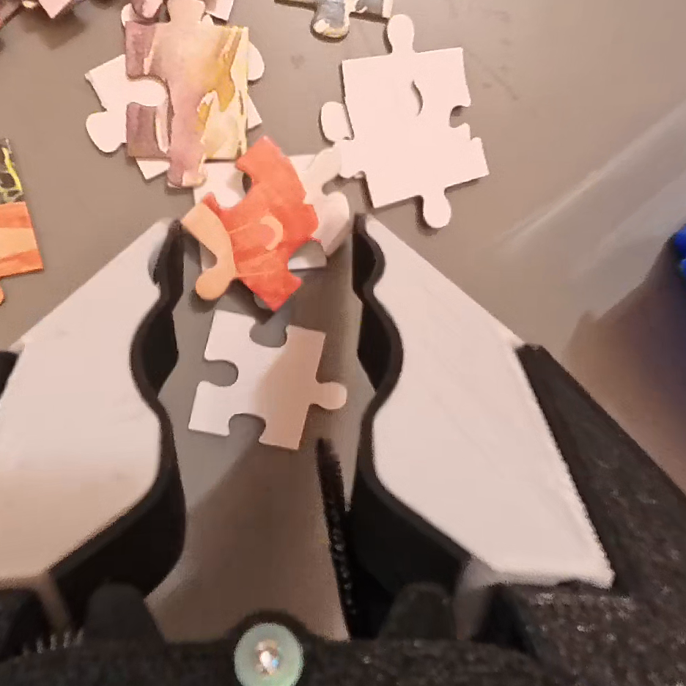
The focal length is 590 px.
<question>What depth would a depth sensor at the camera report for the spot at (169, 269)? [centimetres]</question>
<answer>The camera is separated from the spot at (169, 269) by 11.8 cm.</answer>
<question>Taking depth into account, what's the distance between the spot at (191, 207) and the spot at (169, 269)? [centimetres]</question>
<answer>The straight-line distance between the spot at (191, 207) and the spot at (169, 269) is 3.9 cm.</answer>
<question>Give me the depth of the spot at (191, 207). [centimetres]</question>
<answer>Along the camera's viewing axis, the spot at (191, 207) is 15.0 cm out.</answer>
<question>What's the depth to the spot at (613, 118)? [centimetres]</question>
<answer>The spot at (613, 118) appears at a camera distance of 17.5 cm.</answer>
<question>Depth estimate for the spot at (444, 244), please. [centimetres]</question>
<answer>The spot at (444, 244) has a depth from the camera of 17.0 cm.</answer>
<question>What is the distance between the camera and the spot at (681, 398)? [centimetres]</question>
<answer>In this image, the depth of the spot at (681, 398) is roughly 19.9 cm.</answer>
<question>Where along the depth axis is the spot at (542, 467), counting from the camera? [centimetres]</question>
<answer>The spot at (542, 467) sits 7.9 cm from the camera.</answer>
